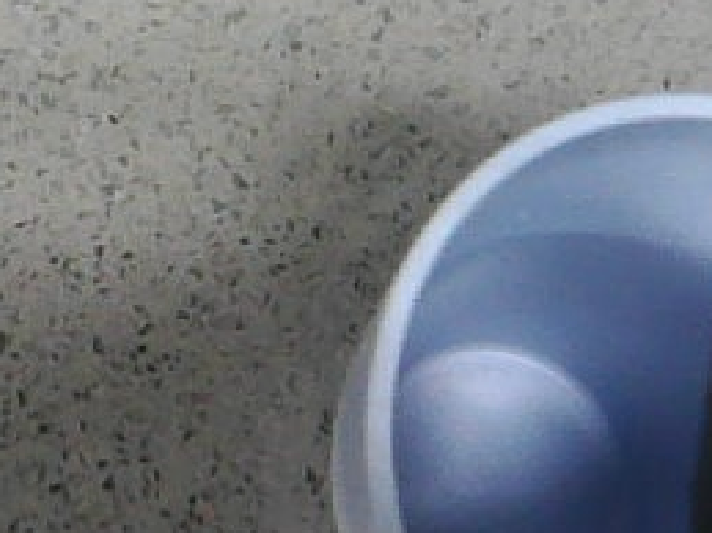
How far is the spot at (597, 210) from me, looking through this camera?

195 mm

How far are the spot at (597, 210) and the spot at (366, 182) from each other?

75 mm

the depth at the spot at (630, 61)?

276 mm

Tell me the distance from the viewpoint to the spot at (20, 440).

243 mm

What is the depth value of the spot at (589, 454)?

258 mm

The spot at (56, 182) is how far from the camera?

253 mm

Where along the depth axis is the spot at (218, 177), counting from the camera?

258 mm

